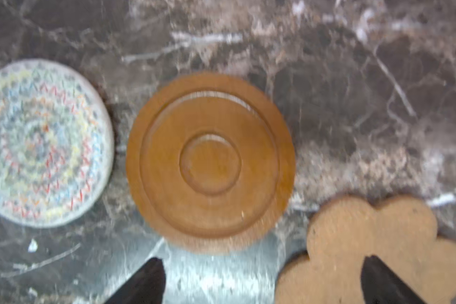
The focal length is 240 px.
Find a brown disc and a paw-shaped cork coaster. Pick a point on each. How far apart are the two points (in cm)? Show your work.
Brown disc: at (210, 149), depth ≈ 15.5 cm
Paw-shaped cork coaster: at (354, 230), depth ≈ 15.5 cm
Gap in the image plane ≈ 10.6 cm
Depth gap = 15.5 - 15.5 = 0.0 cm
Straight-line distance = √(gap in the image plane² + depth gap²) = √(10.6² + 0.0²) = 10.6 cm
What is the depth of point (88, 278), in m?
0.17
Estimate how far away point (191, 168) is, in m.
0.16
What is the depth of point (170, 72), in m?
0.16
